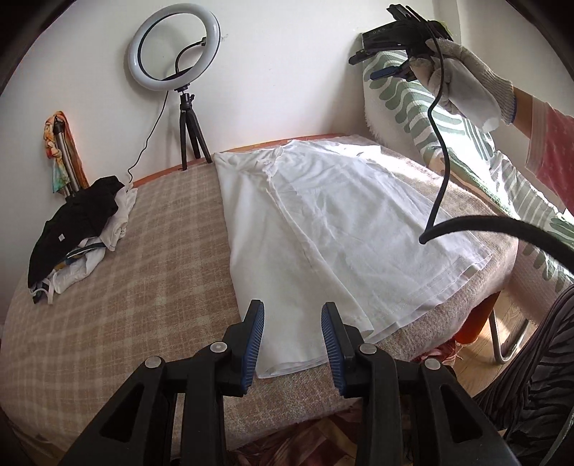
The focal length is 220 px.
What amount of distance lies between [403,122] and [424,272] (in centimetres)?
54.6

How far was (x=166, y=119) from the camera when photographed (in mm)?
467

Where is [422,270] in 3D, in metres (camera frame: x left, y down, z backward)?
(-0.148, 0.025, -0.215)

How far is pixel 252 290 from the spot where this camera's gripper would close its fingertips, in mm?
89

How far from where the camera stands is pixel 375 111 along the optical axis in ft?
1.842

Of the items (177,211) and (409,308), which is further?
(177,211)

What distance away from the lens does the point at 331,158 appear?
0.461 metres

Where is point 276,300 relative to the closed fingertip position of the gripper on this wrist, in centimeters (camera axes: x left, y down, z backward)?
(1.2, 1.5, -7.2)

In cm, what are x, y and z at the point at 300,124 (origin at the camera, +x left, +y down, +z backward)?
(-3.4, -40.1, -64.1)

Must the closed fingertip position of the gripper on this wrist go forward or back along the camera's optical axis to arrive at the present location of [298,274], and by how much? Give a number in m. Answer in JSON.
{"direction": "forward", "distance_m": 0.093}

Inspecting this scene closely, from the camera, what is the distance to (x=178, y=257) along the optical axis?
0.261m

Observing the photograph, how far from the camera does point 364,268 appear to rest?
0.223 metres

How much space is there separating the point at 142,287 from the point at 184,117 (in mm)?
433

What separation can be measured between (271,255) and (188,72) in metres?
0.488

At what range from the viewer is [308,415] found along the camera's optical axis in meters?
0.133

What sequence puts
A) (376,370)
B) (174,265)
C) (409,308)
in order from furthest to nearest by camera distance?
(174,265) → (409,308) → (376,370)

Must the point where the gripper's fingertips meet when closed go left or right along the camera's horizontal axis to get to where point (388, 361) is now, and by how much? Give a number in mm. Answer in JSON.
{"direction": "right", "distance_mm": 36}

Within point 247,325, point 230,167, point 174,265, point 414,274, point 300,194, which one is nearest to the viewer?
point 247,325

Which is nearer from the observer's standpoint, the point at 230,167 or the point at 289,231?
the point at 289,231

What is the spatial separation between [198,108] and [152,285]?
51.5cm

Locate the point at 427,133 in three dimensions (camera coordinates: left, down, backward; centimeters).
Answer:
(-37.2, -31.2, -45.5)

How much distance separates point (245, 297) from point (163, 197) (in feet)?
1.087

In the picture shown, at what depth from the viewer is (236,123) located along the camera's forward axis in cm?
56.3

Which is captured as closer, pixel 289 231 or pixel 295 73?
pixel 289 231

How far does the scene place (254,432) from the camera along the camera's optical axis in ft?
0.401

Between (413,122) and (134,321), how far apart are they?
73.8cm

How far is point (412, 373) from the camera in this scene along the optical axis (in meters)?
0.062
